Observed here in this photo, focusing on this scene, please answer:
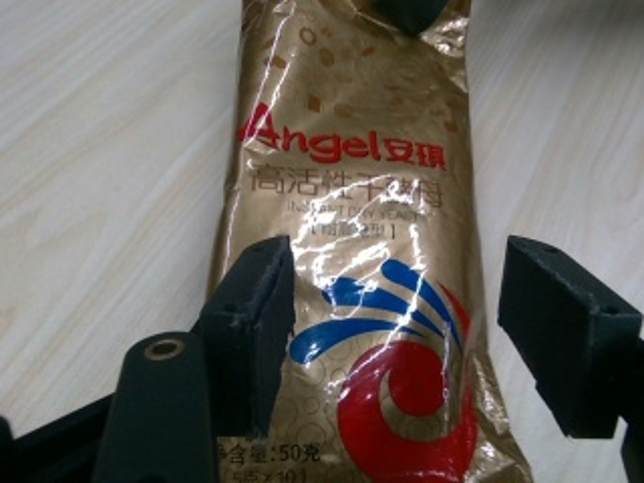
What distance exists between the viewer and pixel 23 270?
16.0 centimetres

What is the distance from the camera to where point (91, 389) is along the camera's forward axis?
0.463 ft

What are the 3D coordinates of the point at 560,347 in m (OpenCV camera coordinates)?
(0.043, 0.019, 0.074)

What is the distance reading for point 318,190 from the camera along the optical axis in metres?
0.130

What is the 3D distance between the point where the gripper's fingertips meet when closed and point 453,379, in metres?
0.034

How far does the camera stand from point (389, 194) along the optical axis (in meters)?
0.131

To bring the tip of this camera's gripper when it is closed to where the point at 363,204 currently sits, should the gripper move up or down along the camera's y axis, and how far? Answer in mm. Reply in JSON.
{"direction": "up", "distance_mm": 19}

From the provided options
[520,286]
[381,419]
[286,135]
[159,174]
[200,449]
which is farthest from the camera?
[159,174]

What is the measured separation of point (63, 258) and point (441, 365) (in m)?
0.134

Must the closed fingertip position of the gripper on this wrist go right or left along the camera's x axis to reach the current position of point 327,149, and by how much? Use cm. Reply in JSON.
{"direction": "left", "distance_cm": 1.8}

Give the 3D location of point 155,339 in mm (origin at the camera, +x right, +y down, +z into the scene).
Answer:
(-26, 16, 72)

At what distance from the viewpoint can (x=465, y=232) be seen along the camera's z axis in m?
0.134

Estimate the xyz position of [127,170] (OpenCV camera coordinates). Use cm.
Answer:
(-7.5, -2.8, 17.6)

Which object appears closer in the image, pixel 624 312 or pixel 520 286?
pixel 624 312

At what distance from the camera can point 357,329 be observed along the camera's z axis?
11.8 centimetres

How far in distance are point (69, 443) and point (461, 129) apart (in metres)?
0.137

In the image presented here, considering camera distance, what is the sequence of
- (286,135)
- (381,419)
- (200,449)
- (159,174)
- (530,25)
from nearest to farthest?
(200,449)
(381,419)
(286,135)
(159,174)
(530,25)

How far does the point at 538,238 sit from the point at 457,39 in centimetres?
8.2

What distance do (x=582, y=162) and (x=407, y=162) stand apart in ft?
0.282

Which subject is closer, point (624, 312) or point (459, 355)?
point (624, 312)

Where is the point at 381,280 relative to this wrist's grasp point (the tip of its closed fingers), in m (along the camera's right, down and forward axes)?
(-0.003, 0.003, 0.010)

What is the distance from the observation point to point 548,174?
16.7 centimetres

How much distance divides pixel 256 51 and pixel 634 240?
0.497 feet

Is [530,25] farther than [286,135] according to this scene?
Yes

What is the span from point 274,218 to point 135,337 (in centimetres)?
6.4

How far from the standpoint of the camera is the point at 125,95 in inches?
7.60

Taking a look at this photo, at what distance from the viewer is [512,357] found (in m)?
0.138
